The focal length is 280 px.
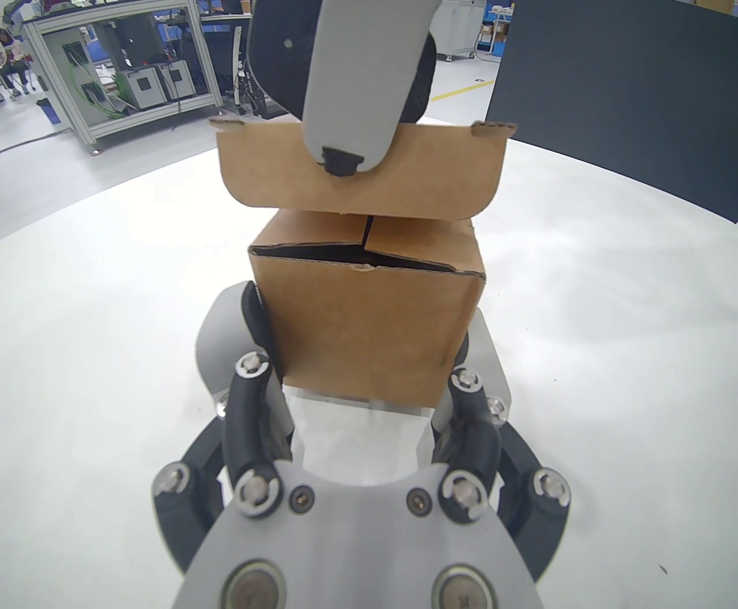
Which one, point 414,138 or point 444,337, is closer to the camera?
point 414,138

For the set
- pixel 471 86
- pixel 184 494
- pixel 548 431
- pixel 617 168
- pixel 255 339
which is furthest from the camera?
pixel 471 86

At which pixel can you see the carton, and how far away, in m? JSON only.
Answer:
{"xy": [358, 352], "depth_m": 0.112}

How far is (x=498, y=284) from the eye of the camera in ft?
0.671

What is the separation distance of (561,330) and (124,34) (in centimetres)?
397.6

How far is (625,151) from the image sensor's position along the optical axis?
0.678m

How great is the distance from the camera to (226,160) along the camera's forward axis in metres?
0.077

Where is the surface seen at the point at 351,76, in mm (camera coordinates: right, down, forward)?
(-2, -47, 54)

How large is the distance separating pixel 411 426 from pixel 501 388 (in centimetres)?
6.4

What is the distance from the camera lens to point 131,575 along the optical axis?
0.327 feet

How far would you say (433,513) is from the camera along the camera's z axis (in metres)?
0.056

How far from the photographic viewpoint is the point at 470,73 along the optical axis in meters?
4.048

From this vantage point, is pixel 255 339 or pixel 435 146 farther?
pixel 255 339

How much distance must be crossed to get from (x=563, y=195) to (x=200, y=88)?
3.523 metres

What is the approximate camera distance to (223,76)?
262.4cm

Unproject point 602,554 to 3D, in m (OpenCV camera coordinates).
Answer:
(0.102, 0.103, 0.102)

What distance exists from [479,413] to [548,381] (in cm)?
10.6

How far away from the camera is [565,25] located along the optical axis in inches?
24.20
